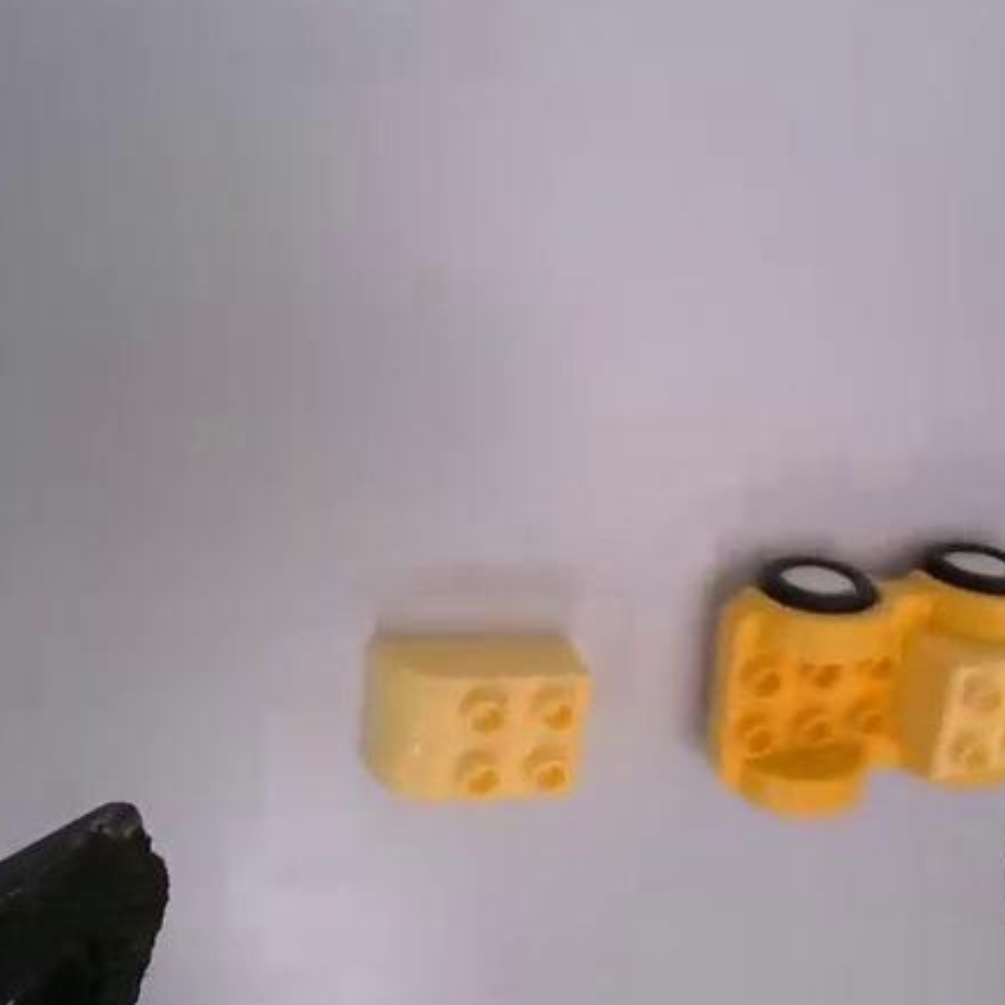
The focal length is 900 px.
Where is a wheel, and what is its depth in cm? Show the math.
Location: (806, 582)
Edge pixels: (757, 585), (872, 585)
Size in pixels = 872 - 757 = 115 px
Physical size: about 2.7 cm
Distance from the camera = focal length * physical size / size in pixels = 900 * 2.7 / 115 = 21.1 cm
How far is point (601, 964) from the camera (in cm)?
26.4
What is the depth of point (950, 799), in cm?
28.1
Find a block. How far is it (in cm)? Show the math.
Location: (474, 718)
Edge pixels: (364, 717), (582, 717)
Size in pixels = 582 - 364 = 218 px
Physical size: about 5.0 cm
Distance from the camera = focal length * physical size / size in pixels = 900 * 5.0 / 218 = 20.6 cm
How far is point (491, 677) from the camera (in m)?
0.197
